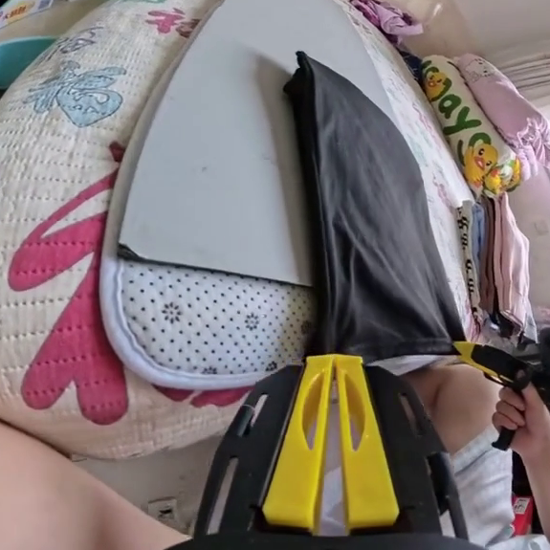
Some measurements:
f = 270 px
The depth of point x=253, y=481 is 0.06 metres.
Point x=168, y=284 appears at a camera distance of 0.15 metres.
The distance of point x=168, y=284 from point x=320, y=142 is about 0.19 metres.
